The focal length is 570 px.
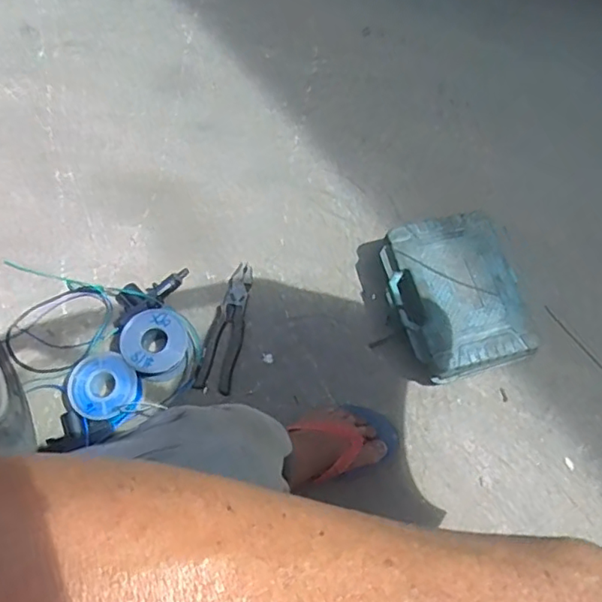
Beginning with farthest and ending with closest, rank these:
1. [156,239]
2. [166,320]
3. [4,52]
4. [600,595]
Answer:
[4,52], [156,239], [166,320], [600,595]

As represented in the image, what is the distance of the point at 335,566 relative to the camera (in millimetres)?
150

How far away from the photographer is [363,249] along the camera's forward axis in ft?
3.16

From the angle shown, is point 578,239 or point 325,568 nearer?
point 325,568

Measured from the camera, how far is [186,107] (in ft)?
3.50

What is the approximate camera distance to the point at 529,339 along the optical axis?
833 mm

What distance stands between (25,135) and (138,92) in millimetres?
219

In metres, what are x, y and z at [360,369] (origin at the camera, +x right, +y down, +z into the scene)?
(0.092, 0.106, 0.883)

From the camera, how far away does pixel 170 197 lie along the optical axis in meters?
0.99

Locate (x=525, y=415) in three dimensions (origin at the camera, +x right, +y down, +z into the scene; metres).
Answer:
(0.336, 0.171, 0.855)

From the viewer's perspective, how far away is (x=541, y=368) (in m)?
0.88

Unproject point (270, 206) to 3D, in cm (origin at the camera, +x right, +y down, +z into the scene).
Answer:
(-5.2, -16.2, 98.5)

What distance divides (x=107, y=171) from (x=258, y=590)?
3.236 feet

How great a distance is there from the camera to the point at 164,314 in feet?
2.87

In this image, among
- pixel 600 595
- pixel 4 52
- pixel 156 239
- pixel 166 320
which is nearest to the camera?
pixel 600 595

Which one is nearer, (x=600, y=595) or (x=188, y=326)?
(x=600, y=595)

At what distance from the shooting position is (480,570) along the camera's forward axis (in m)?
0.15

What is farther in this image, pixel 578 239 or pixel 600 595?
pixel 578 239

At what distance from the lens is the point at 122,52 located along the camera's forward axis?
111.2 cm

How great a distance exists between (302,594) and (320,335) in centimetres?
76.9

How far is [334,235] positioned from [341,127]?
0.22m

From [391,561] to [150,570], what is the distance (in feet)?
0.21

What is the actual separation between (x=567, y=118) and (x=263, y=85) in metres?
0.56
